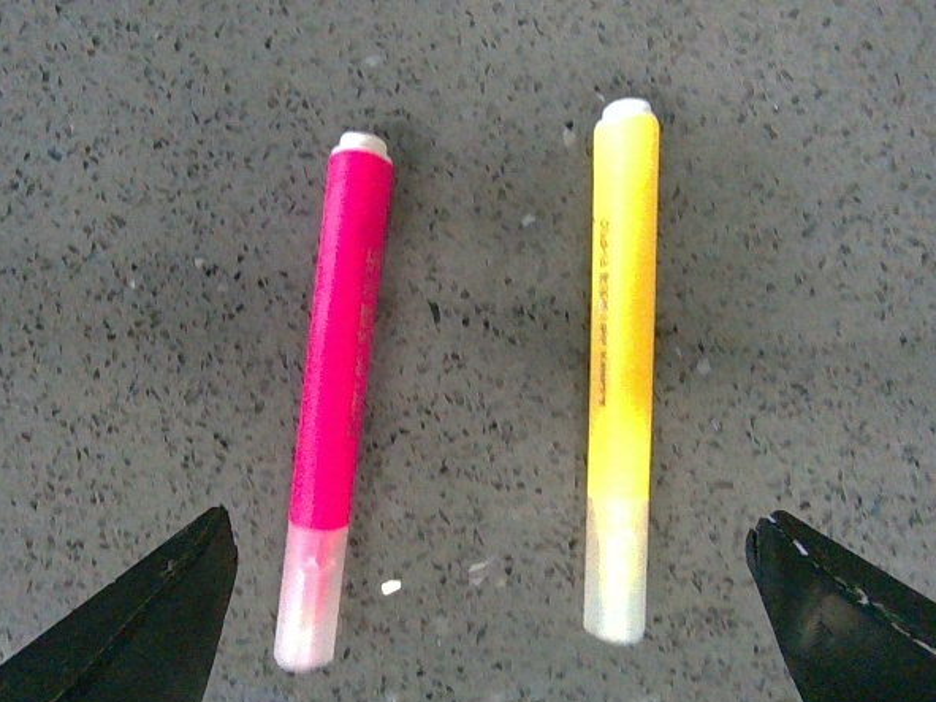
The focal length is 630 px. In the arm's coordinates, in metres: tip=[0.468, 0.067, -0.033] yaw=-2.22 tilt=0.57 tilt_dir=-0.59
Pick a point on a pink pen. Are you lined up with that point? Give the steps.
Pink pen: at (360, 170)
Where the gripper would land: (468, 485)
Offset right in the picture ≈ -0.027 m
Offset up in the picture ≈ 0.076 m
Picture right, in the arm's axes = (cos(yaw), sin(yaw)) = (cos(-2.22), sin(-2.22)) = (-0.605, -0.797)
Picture up, in the arm's axes = (-sin(yaw), cos(yaw)) = (0.797, -0.605)
Move = offset right × picture right + offset up × picture up = -0.027 × (-0.605, -0.797) + 0.076 × (0.797, -0.605) = (0.077, -0.024) m
Goal = tip + move = (0.468, 0.067) + (0.077, -0.024) = (0.545, 0.043) m
Length of the move = √(0.077² + (-0.024)²) = 0.081 m
Lined up (within 0.02 m)? 0.081 ≥ 0.02, so no
